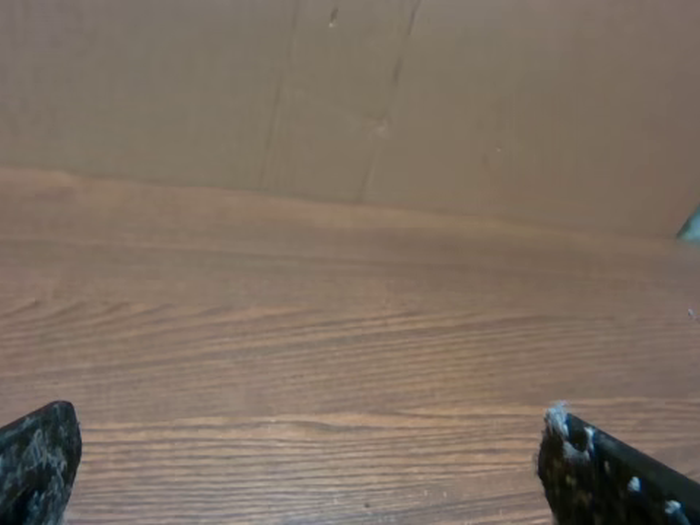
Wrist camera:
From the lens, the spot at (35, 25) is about 45.6 cm away.
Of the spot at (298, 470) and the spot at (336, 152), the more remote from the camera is the spot at (336, 152).
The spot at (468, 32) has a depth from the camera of 61.3 cm.
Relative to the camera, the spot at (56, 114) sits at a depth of 50.1 cm.
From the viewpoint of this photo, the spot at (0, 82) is 46.8 cm away.
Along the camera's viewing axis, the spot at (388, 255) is 56.3 cm out.
